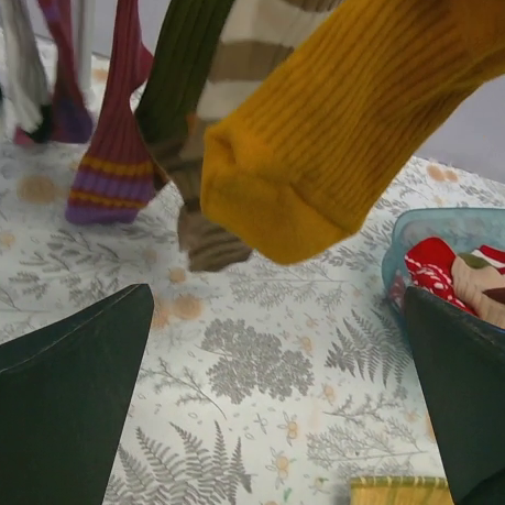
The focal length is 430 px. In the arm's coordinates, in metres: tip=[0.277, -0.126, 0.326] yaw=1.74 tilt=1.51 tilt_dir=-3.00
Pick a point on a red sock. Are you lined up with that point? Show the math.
Red sock: pixel (114, 186)
Going straight down, the gripper lands at: (131, 450)
Gap right in the image ≈ -0.071 m
Gap up in the image ≈ 0.203 m
Image right, in the arm's axes = (cos(yaw), sin(yaw)) = (cos(1.74), sin(1.74)) = (-0.168, 0.986)
Image up, in the arm's axes = (-sin(yaw), cos(yaw)) = (-0.986, -0.168)
Move = gap right * image right + gap up * image up = -0.071 * (-0.168, 0.986) + 0.203 * (-0.986, -0.168) = (-0.188, -0.104) m
Goal = tip + move = (0.277, -0.126) + (-0.188, -0.104) = (0.089, -0.230) m
Length of the move = sqrt((-0.188)^2 + (-0.104)^2) = 0.215 m
Lined up (within 0.02 m)? 0.215 >= 0.02, so no
